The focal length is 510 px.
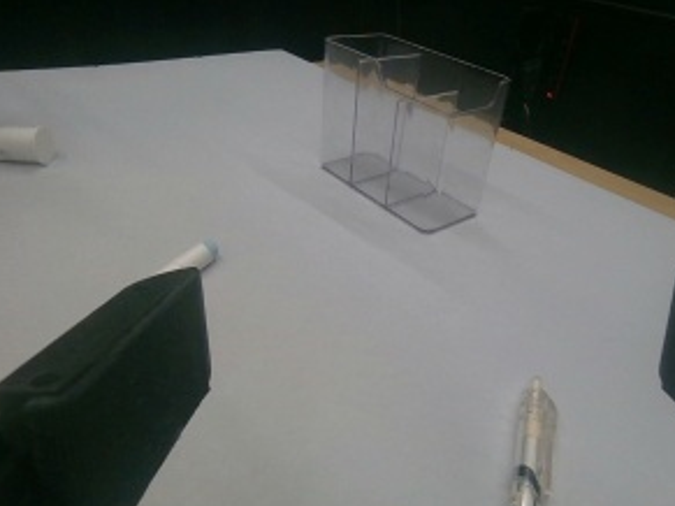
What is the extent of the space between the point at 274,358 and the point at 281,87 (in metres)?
0.43

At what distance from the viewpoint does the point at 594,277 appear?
318mm

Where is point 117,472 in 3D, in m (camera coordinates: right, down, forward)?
(-0.028, 0.028, 0.066)

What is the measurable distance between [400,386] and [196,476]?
0.306 feet

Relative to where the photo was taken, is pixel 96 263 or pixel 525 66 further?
pixel 525 66

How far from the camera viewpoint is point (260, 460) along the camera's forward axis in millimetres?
197

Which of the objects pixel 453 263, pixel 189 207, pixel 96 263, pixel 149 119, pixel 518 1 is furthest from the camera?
pixel 518 1

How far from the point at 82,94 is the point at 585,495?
536 millimetres

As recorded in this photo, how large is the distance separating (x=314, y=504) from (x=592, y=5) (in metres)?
1.20

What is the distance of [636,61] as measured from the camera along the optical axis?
65.60 inches

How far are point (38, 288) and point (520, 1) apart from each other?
123.2 cm

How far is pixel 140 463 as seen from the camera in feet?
0.23

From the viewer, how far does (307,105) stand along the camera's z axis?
0.55m

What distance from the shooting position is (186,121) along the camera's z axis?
0.48 m

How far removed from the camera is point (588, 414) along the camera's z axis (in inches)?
8.79

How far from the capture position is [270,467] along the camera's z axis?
19.5cm

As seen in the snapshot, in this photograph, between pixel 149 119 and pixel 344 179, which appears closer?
pixel 344 179

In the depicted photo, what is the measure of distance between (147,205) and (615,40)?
1.93m

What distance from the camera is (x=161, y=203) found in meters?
0.35

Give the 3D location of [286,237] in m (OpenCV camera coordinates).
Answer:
(-0.032, -0.010, 0.329)

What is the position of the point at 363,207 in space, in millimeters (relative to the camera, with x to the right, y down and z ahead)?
(19, -33, 371)

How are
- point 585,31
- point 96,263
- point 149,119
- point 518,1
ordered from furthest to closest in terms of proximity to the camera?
point 585,31 > point 518,1 > point 149,119 > point 96,263

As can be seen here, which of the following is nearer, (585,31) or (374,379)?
(374,379)
